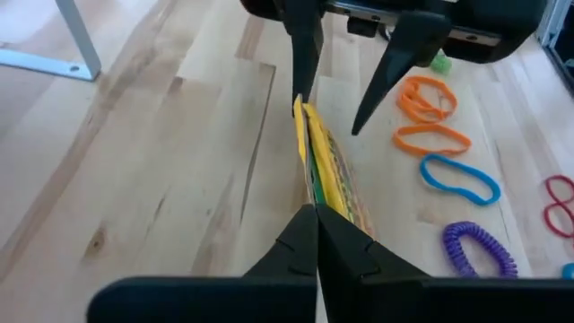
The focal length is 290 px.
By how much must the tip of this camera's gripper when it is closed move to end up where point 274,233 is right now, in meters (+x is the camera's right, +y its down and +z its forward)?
(-0.020, 0.029, 0.090)

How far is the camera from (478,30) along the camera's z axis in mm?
162

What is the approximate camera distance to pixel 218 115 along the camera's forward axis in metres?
0.248

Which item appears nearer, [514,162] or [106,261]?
[106,261]

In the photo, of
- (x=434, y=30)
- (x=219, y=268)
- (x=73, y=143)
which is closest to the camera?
(x=434, y=30)

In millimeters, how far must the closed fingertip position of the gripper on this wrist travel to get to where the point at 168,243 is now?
119

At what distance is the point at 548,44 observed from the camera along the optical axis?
41.9cm

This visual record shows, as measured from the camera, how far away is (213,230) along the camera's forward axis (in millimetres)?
194

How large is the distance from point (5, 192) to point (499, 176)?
0.383 m

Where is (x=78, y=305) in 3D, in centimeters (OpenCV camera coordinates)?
(-11.6, 7.8, 15.8)

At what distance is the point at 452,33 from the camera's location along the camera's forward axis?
175 millimetres

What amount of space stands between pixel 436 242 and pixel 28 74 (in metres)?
0.352

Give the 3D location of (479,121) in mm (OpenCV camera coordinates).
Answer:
(199, -45, 302)

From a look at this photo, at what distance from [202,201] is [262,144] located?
68mm

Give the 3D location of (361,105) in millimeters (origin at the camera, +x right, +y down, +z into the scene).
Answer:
(46, -38, 185)

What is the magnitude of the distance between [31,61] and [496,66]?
1.637 ft

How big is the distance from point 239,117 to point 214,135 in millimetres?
28

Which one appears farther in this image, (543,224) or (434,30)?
(543,224)

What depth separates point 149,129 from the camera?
22.8cm

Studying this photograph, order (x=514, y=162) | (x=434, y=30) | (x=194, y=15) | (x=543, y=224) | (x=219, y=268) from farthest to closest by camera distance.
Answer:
(x=194, y=15) > (x=514, y=162) > (x=543, y=224) > (x=219, y=268) > (x=434, y=30)

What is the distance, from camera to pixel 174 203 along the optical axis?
0.653 ft

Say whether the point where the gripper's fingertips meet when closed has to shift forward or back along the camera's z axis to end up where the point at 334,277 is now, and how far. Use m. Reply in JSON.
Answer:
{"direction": "back", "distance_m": 0.032}

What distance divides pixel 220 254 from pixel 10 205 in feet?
0.442

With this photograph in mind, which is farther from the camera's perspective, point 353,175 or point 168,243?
point 353,175

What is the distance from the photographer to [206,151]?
0.226 m

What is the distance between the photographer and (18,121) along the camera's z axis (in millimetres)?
213

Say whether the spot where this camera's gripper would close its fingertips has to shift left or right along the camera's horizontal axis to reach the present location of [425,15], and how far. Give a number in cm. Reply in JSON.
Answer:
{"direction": "right", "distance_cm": 6.4}
